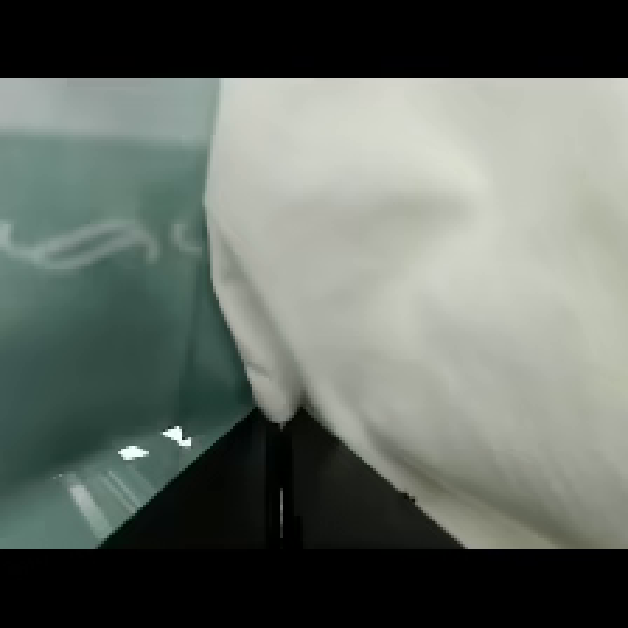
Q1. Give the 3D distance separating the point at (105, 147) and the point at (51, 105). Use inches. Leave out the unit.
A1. 0.4

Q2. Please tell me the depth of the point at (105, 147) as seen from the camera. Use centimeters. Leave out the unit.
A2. 11.9

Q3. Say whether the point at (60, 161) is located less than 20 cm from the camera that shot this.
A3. yes

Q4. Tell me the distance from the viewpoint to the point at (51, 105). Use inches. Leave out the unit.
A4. 4.4

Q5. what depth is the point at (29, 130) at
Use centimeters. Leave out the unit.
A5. 11.1

